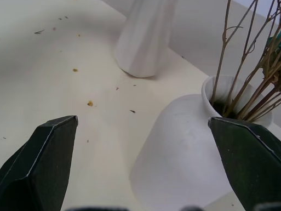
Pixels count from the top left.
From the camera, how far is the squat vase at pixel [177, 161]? about 161 millimeters
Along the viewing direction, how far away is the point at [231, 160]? about 89 millimeters
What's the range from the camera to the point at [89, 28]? about 397 millimeters
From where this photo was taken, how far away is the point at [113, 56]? about 365 millimeters
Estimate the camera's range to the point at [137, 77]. about 348 millimeters
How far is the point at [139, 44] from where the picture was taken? about 306 millimeters
